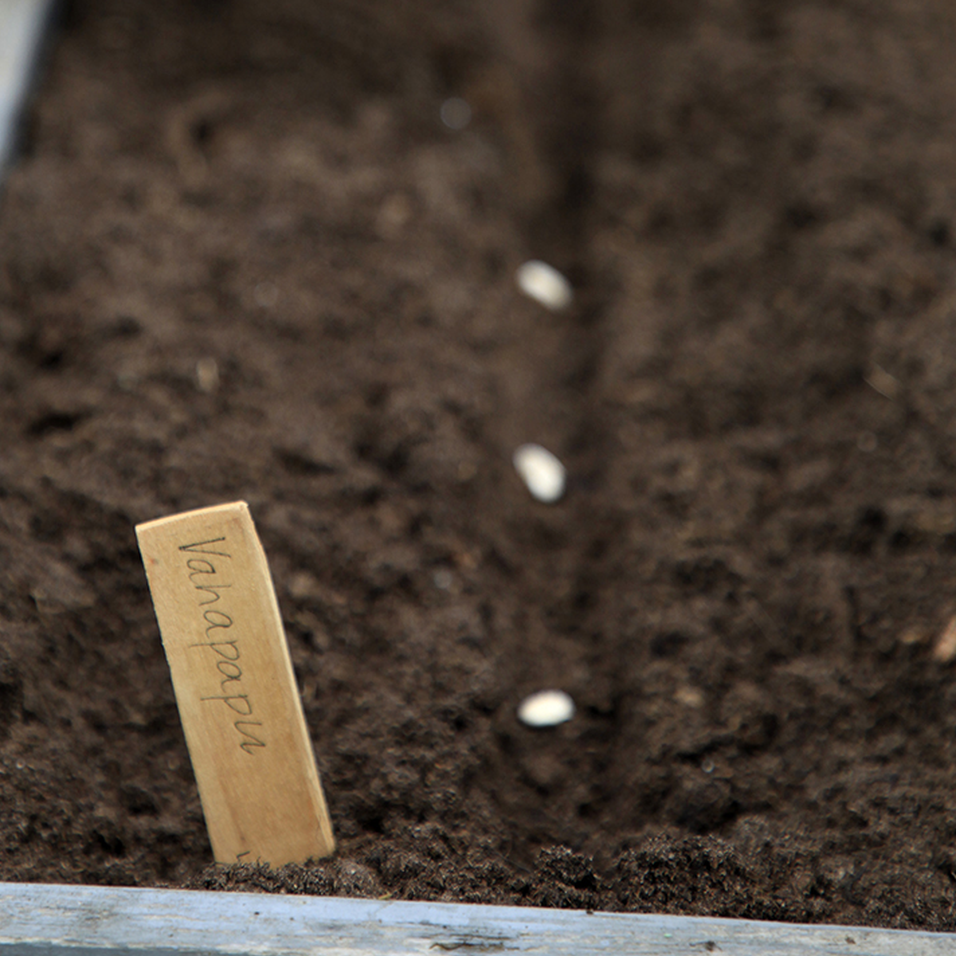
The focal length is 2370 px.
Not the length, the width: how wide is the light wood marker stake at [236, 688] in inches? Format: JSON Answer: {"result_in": 1.1}
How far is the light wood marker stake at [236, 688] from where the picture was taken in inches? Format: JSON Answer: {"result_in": 22.1}
